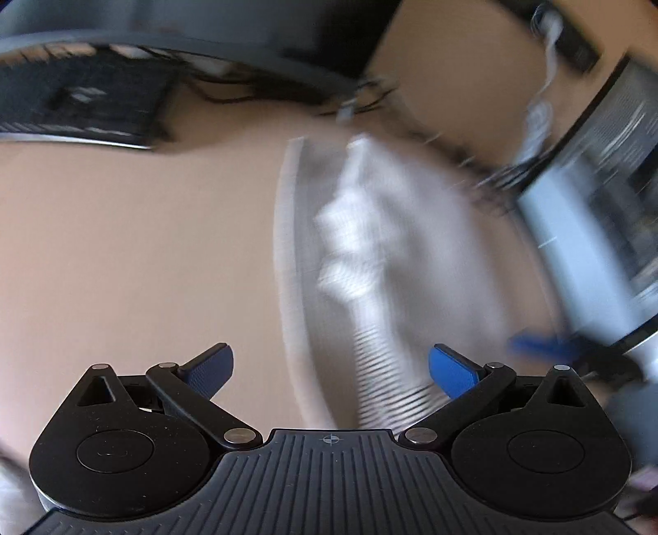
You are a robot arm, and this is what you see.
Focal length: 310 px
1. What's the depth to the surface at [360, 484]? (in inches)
That's 2in.
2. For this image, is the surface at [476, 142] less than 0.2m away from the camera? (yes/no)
no
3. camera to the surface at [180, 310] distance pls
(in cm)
I'd estimate 18cm.
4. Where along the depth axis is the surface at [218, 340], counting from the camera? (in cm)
About 18cm.
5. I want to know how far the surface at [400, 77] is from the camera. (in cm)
Depth: 41cm.
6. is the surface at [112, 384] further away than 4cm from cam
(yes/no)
yes
